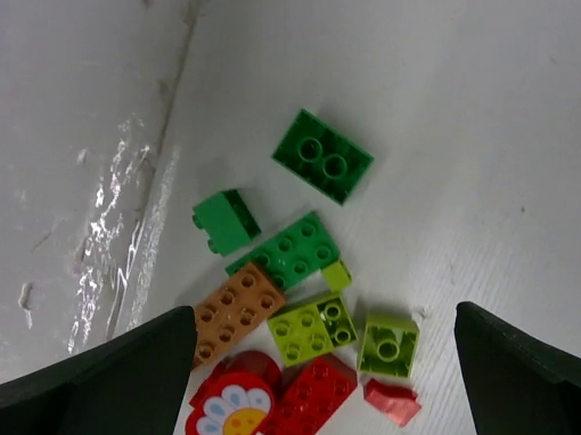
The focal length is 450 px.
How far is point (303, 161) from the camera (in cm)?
24.7
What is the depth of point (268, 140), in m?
0.26
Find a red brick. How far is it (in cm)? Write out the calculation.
Position in the image: (313, 400)
Endpoints: (286, 382), (328, 419)
Apparent span = √((328 − 286)² + (419 − 382)²) = 56 px
Physical span ≈ 3.4 cm
Depth = focal length × physical span / apparent span = 450 × 3.4 / 56 = 27.3 cm
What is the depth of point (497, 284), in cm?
27.7
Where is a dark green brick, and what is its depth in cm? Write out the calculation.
Position in the image: (325, 156)
Endpoints: (286, 132), (358, 181)
Apparent span = √((358 − 286)² + (181 − 132)²) = 87 px
Physical span ≈ 4.7 cm
Depth = focal length × physical span / apparent span = 450 × 4.7 / 87 = 24.3 cm
